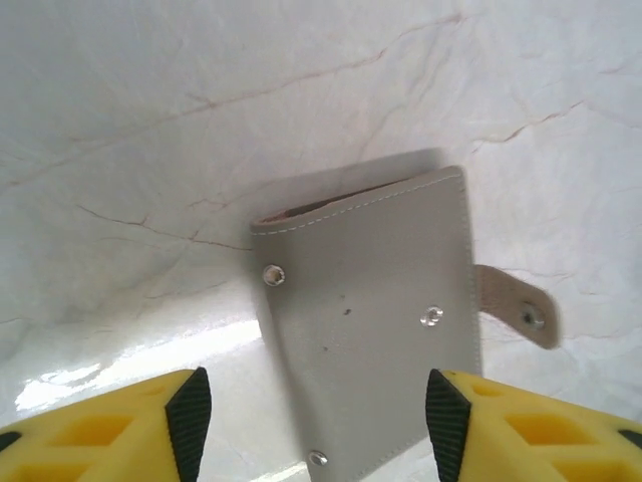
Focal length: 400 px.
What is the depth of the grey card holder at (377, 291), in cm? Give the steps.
True size ≈ 8.8 cm
Edge pixels: (281, 355), (536, 288)
Size in pixels = √((536 − 281)² + (355 − 288)²) = 264 px
Distance from the camera = focal length × true size ÷ size in pixels = 400 × 8.8 ÷ 264 = 13.3 cm
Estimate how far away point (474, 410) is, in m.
0.069
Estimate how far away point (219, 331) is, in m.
0.128
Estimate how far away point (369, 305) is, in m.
0.132
